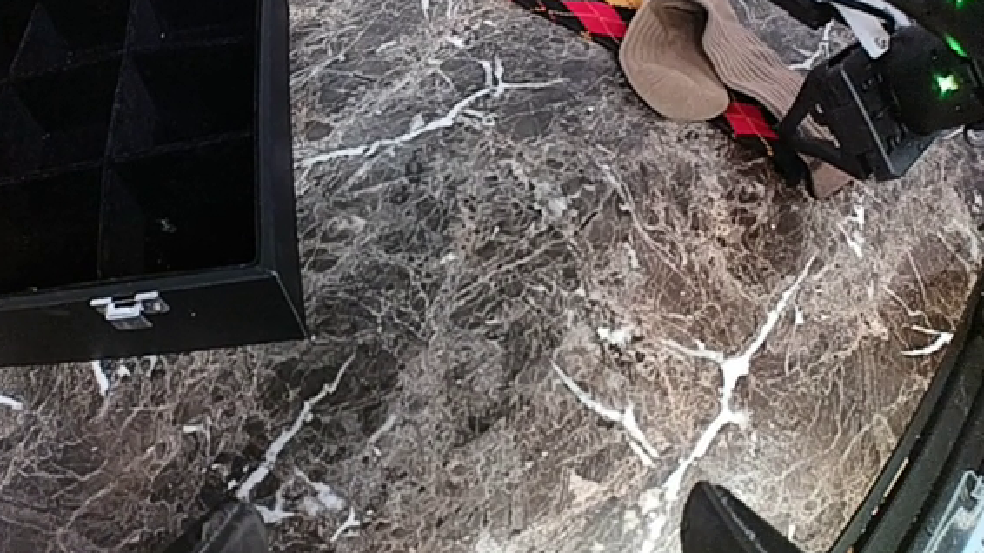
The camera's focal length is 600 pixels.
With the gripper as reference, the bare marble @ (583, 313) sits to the right.
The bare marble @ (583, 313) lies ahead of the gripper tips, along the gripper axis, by 7.5 inches.
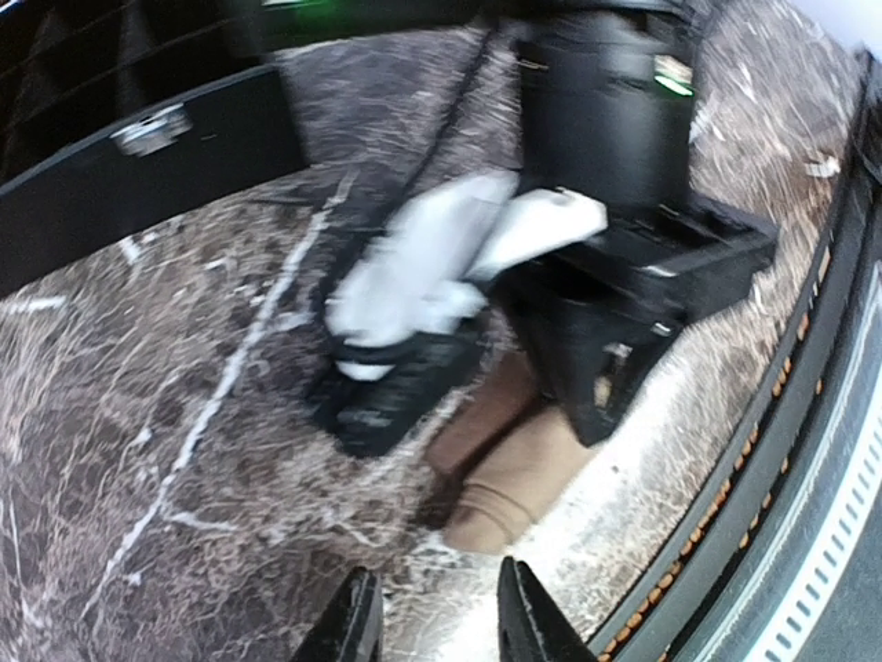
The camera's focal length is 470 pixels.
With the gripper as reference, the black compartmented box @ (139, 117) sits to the left.
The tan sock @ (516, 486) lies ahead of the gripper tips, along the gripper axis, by 2.7 inches.
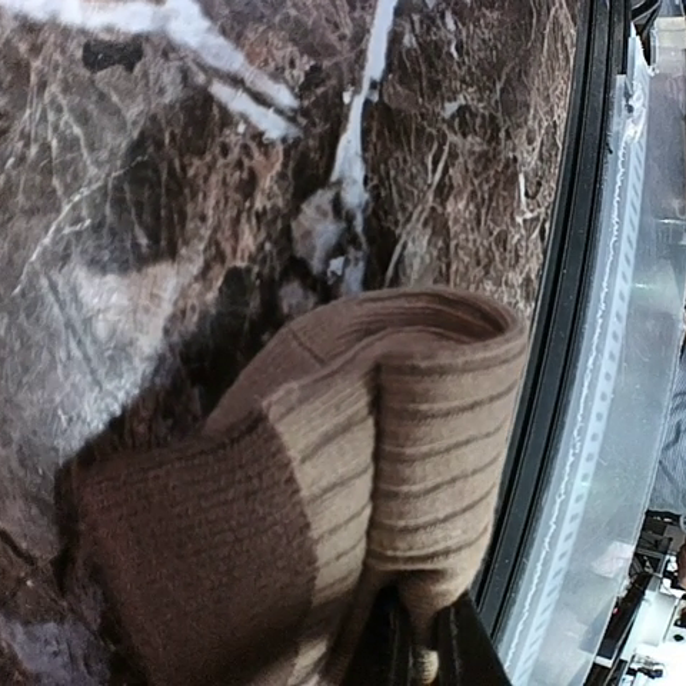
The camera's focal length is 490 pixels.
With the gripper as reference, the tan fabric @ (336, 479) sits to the left.
